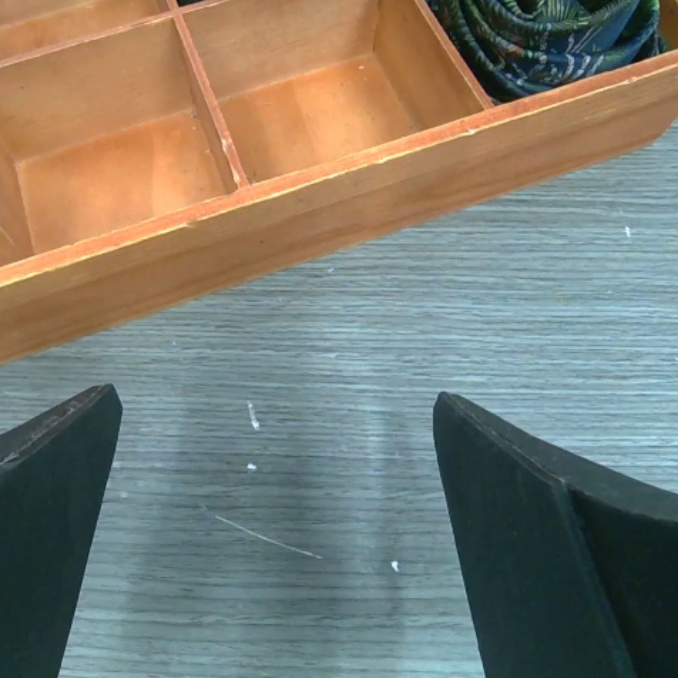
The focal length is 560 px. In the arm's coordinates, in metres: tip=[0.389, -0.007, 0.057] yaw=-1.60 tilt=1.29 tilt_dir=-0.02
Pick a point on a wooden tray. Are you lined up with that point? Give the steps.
Wooden tray: pixel (298, 222)
Going straight down, the gripper lands at: (281, 440)
Error right in the picture ≈ 0.006 m
Error up in the picture ≈ 0.067 m
Picture right, in the arm's axes = (cos(yaw), sin(yaw)) = (cos(-1.60), sin(-1.60)) = (-0.029, -1.000)
Picture up, in the arm's axes = (-sin(yaw), cos(yaw)) = (1.000, -0.029)
Move = error right × picture right + error up × picture up = 0.006 × (-0.029, -1.000) + 0.067 × (1.000, -0.029) = (0.067, -0.008) m
Goal = tip + move = (0.389, -0.007) + (0.067, -0.008) = (0.456, -0.015) m
Length of the move = √(0.067² + (-0.008)²) = 0.067 m
Lined up (within 0.02 m)? 0.067 ≥ 0.02, so no
